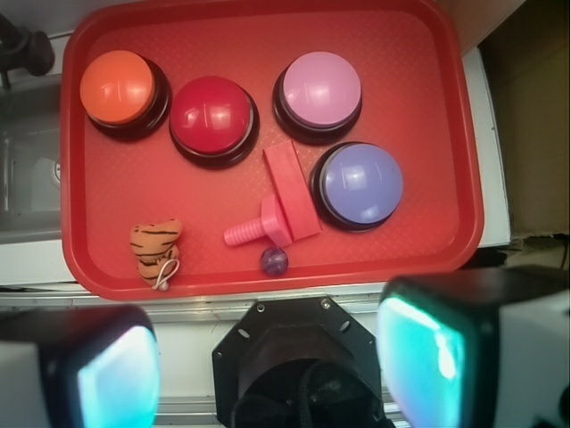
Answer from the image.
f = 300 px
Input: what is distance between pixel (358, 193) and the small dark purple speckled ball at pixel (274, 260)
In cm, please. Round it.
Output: 9 cm or so.
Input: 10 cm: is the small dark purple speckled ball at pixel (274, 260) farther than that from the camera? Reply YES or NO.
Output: YES
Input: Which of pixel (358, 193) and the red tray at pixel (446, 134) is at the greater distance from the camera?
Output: The red tray at pixel (446, 134) is deeper.
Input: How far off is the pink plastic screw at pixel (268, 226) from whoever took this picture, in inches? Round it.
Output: Roughly 10 in.
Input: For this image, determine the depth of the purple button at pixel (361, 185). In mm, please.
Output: Estimated at 254 mm.
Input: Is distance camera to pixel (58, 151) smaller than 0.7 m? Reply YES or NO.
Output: YES
